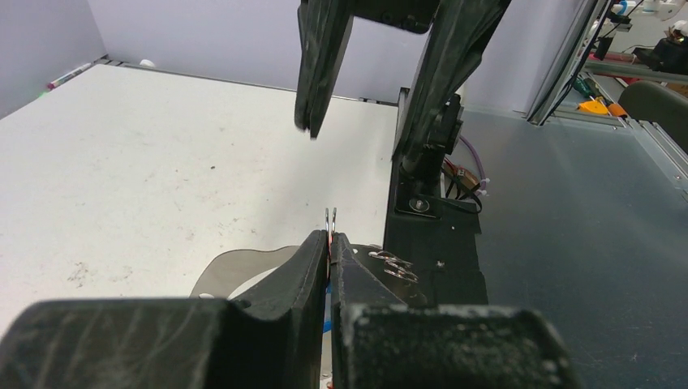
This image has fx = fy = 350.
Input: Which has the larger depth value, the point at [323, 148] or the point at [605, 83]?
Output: the point at [605, 83]
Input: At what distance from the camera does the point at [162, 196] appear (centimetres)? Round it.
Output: 51 centimeters
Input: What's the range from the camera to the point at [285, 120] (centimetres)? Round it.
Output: 69 centimeters
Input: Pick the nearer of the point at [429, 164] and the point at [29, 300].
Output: the point at [29, 300]
